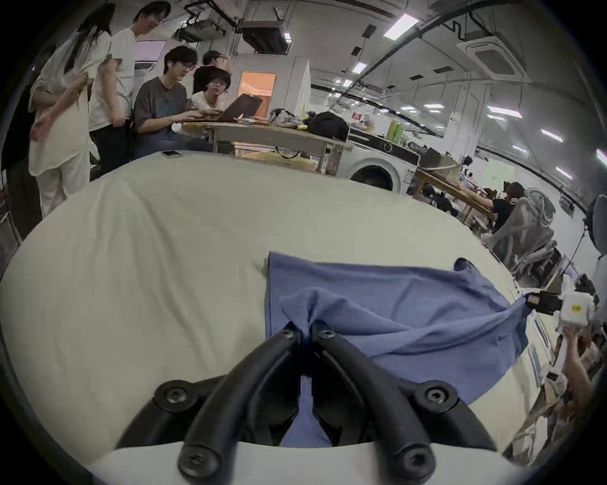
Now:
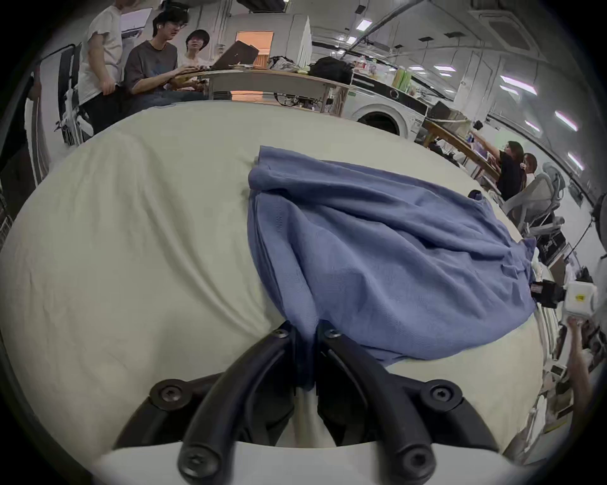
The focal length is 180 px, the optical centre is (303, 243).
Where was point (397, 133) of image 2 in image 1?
[391, 186]
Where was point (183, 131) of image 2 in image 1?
[192, 209]
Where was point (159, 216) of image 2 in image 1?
[191, 330]
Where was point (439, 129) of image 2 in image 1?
[431, 178]
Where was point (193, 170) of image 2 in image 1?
[210, 276]
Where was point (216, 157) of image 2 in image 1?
[229, 260]
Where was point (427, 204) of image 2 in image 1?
[413, 293]
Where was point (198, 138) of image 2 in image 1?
[207, 223]
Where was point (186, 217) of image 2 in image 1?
[216, 334]
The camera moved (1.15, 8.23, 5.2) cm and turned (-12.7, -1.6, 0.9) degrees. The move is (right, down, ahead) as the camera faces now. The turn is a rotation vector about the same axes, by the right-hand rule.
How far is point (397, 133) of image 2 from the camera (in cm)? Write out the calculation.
Match in image 1: (391, 186)
Lens distortion: too large to triangulate
Estimated depth: about 102.1 cm
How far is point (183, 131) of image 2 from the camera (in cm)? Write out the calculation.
Match in image 1: (192, 209)
Lens distortion: too large to triangulate
Estimated depth: about 26.2 cm
